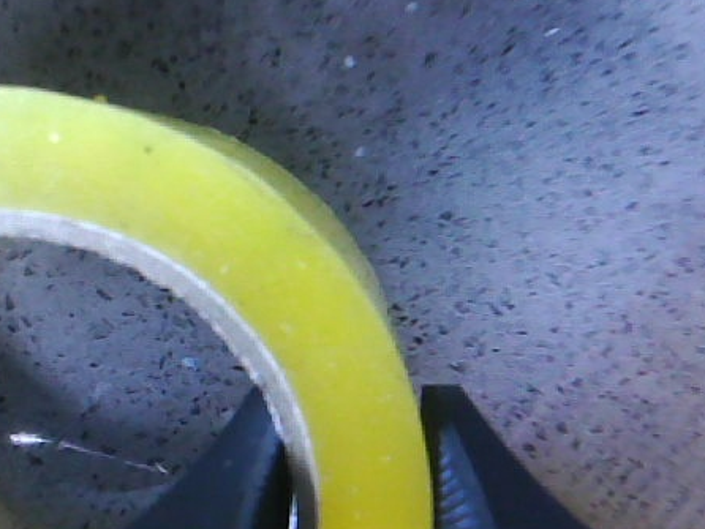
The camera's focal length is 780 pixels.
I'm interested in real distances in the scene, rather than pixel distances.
Any idea how far point (493, 97) is from point (656, 62)?
Answer: Approx. 4.1 cm
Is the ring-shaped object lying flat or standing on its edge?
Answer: It is lying flat on the surface.
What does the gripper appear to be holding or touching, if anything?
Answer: Apparently the rim of the yellow ring.
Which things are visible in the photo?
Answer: A yellow ring resembling a tape roll, a speckled surface and dark gripper parts.
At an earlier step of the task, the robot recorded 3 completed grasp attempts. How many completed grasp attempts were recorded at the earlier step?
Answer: The robot recorded 3 completed grasp attempts.
